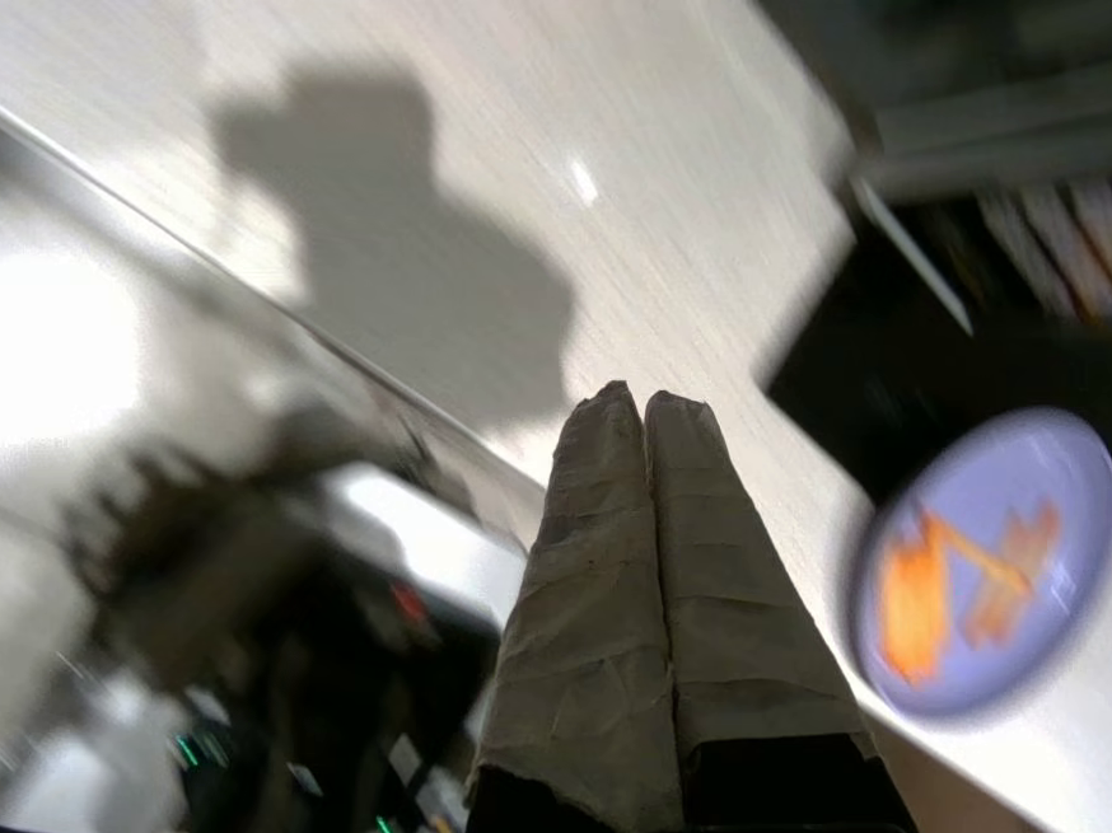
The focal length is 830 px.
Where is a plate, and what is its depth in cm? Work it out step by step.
Pixel: (984, 561)
Opposite edges: (866, 680), (1105, 446)
Size in the image = sqrt((1105 - 866)^2 + (680 - 446)^2) = 334 px
Actual size ≈ 20.4 cm
Distance from the camera = focal length * actual size / size in the image = 830 * 20.4 / 334 = 50.7 cm
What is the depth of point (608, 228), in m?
0.35
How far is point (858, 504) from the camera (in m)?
0.45
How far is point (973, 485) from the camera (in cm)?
48.5
